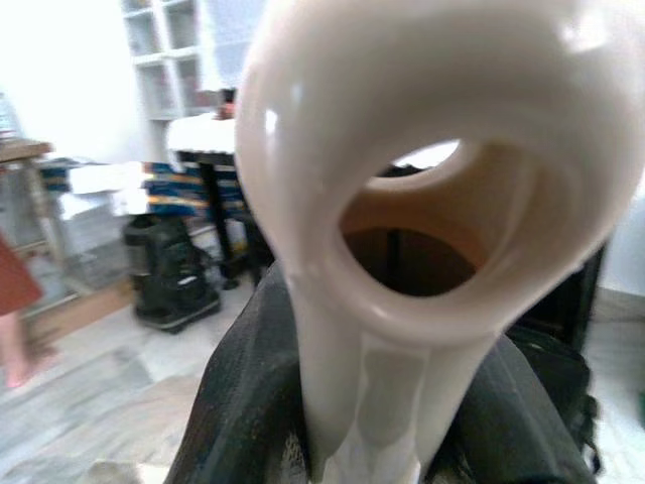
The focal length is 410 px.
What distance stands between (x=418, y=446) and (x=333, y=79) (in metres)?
0.052

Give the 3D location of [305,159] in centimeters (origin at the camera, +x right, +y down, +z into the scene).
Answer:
(-0.2, -1.1, 5.8)

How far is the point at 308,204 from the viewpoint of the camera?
59 millimetres

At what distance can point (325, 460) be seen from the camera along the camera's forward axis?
0.222 feet

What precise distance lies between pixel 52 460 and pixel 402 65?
4.370 ft

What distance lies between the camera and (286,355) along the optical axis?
0.192 ft

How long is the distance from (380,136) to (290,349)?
0.106ft

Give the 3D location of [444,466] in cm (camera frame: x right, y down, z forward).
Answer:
(1.9, 3.5, 6.4)

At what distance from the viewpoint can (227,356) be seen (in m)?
0.062

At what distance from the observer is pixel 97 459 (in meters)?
1.028

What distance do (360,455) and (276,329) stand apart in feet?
0.074

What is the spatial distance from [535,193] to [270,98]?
0.133 ft

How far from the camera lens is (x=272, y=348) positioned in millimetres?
59

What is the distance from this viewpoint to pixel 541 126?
0.174 feet

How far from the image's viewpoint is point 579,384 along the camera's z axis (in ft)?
2.782

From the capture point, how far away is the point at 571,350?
0.927 m

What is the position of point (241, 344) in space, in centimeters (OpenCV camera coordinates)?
(-1.2, 1.6, 6.2)
